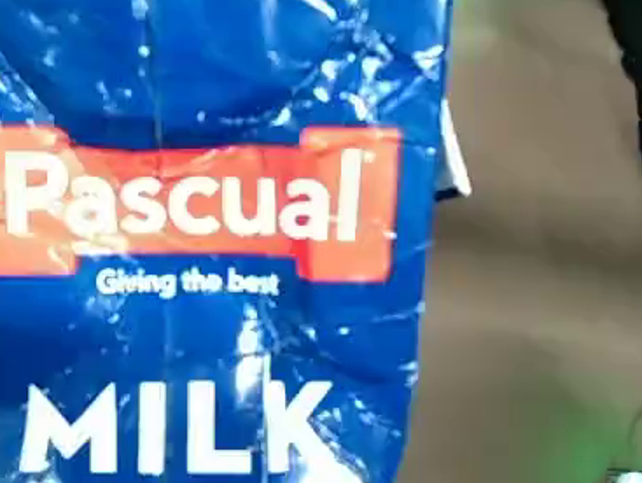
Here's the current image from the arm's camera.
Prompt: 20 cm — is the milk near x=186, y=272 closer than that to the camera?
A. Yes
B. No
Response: A. Yes

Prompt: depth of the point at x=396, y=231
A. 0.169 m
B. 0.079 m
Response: B. 0.079 m

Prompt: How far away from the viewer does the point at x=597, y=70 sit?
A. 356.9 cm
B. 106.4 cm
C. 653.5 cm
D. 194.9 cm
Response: B. 106.4 cm

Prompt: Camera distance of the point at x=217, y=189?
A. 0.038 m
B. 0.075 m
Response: B. 0.075 m

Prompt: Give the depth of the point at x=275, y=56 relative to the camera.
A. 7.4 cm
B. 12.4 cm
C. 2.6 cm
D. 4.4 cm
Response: A. 7.4 cm

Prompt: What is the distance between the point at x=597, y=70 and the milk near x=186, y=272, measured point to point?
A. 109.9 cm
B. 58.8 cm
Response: A. 109.9 cm

